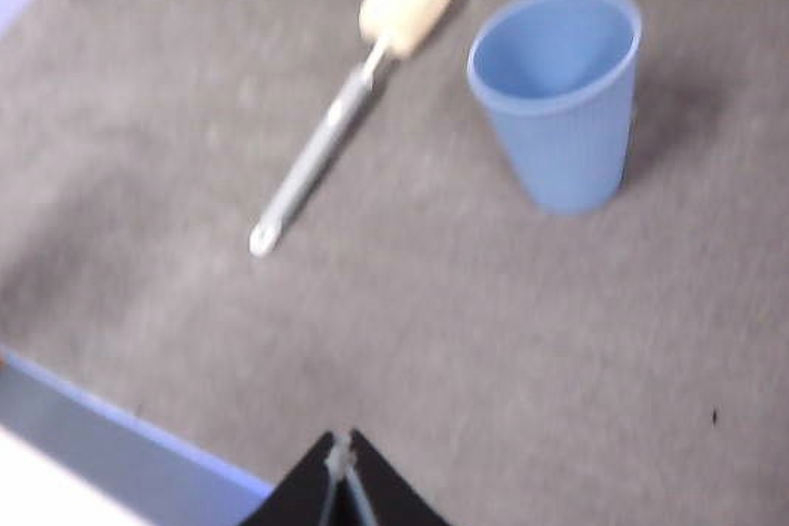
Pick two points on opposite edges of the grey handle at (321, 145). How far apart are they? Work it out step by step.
True size ≈ 16.3 cm
Endpoints: (254, 254), (367, 71)
Size in pixels = sqrt((367 - 254)^2 + (254 - 71)^2) = 215 px
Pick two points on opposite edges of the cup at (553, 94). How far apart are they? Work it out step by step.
True size ≈ 8.0 cm
Endpoints: (471, 85), (631, 104)
Size in pixels = sqrt((631 - 471)^2 + (104 - 85)^2) = 161 px
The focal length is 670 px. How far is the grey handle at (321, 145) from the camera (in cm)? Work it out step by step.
Depth = focal length * true size / size in pixels = 670 * 16.3 / 215 = 50.8 cm
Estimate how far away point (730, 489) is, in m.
0.307
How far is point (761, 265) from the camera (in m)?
0.348
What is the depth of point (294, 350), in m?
0.437
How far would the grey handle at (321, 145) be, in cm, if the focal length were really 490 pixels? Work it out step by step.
Depth = focal length * true size / size in pixels = 490 * 16.3 / 215 = 37.1 cm
